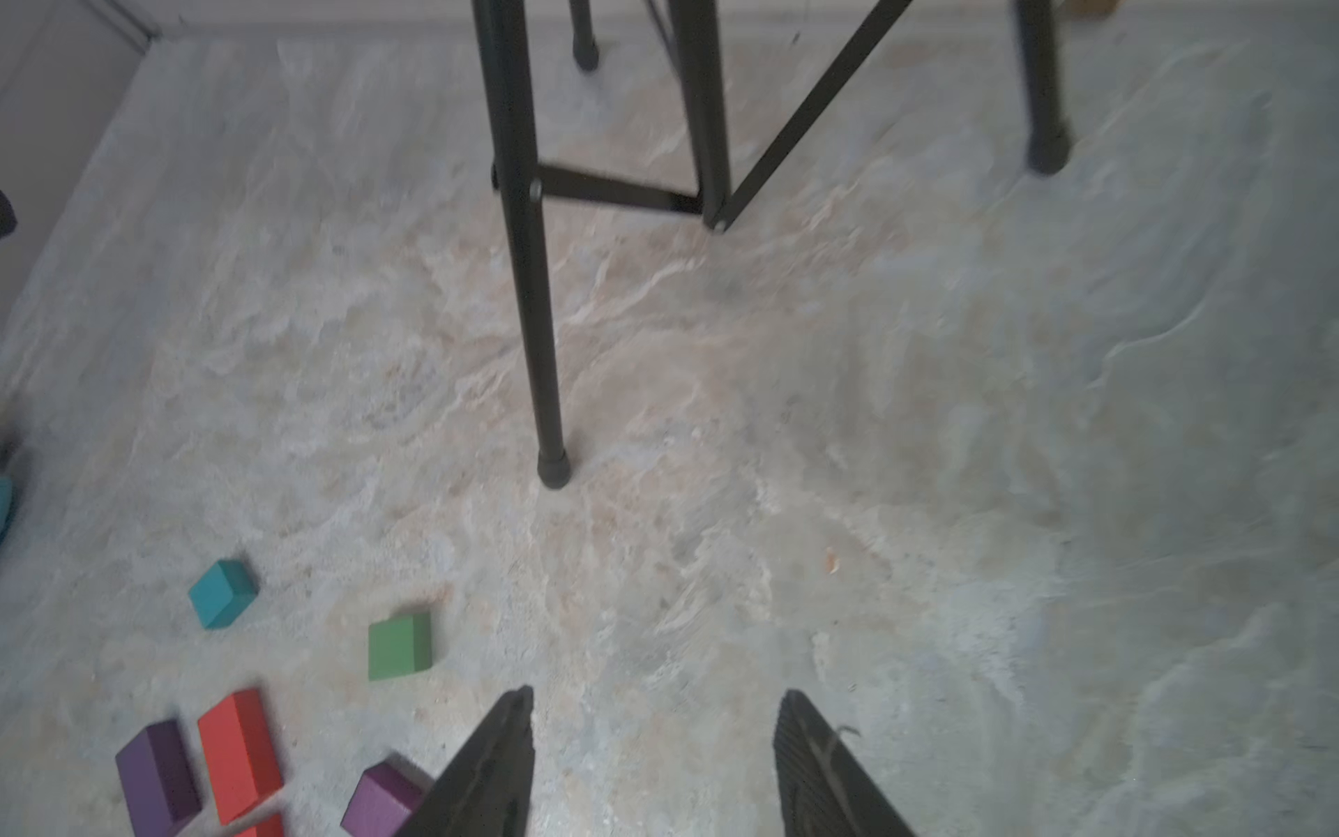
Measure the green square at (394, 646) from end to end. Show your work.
Real size ~ 3.6 cm
Edges: (369, 651), (430, 641)
Size in the image = sqrt((430 - 369)**2 + (651 - 641)**2) = 62 px
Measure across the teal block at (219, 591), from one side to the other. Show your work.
Real size ~ 3.4 cm
Edges: (203, 576), (240, 611)
Size in the image = sqrt((240 - 203)**2 + (611 - 576)**2) = 51 px
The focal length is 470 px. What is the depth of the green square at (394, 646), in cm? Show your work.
Distance = focal length * real size / size in the image = 470 * 3.6 / 62 = 27.3 cm
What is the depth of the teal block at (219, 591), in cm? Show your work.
Distance = focal length * real size / size in the image = 470 * 3.4 / 51 = 31.3 cm
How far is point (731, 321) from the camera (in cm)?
29.0
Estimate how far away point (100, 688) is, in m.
0.332
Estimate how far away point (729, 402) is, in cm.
27.7
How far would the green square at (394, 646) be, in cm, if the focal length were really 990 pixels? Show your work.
Distance = focal length * real size / size in the image = 990 * 3.6 / 62 = 57.5 cm
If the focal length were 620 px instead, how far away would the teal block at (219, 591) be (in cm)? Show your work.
Distance = focal length * real size / size in the image = 620 * 3.4 / 51 = 41.3 cm
